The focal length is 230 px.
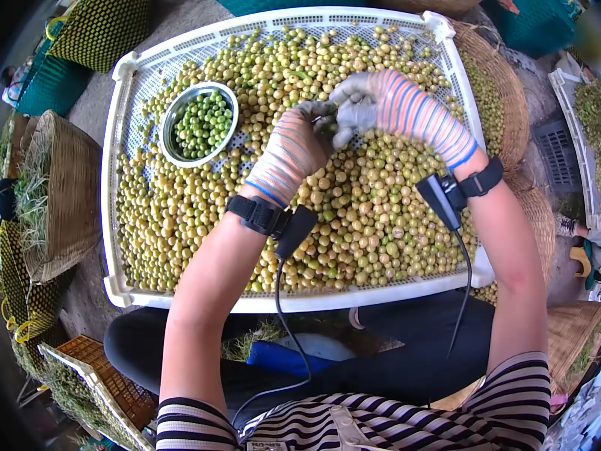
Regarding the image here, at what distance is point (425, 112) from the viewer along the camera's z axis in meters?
0.181

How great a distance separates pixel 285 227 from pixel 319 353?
399mm

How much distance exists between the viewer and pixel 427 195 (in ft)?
0.761

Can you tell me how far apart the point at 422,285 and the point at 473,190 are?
0.708 feet

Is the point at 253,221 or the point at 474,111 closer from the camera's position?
the point at 253,221

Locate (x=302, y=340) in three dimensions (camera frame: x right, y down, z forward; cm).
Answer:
(0.1, 28.4, 52.2)

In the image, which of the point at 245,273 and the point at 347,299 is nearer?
the point at 245,273

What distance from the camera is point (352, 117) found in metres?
0.235

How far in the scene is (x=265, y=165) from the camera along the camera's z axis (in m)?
0.257

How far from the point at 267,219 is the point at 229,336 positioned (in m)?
0.590

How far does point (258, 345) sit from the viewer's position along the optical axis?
50.4 centimetres

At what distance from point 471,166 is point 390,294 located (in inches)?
9.62

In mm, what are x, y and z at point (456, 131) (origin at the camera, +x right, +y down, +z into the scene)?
(153, -94, 178)

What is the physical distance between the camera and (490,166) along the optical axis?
176 millimetres

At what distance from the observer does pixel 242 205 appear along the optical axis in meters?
0.249

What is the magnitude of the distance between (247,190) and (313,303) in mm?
209

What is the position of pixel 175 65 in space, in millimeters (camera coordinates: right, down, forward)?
(-305, -370, 388)

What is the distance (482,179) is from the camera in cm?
18.1

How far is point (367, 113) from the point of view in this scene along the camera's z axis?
22.0 cm

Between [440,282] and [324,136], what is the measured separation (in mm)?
319
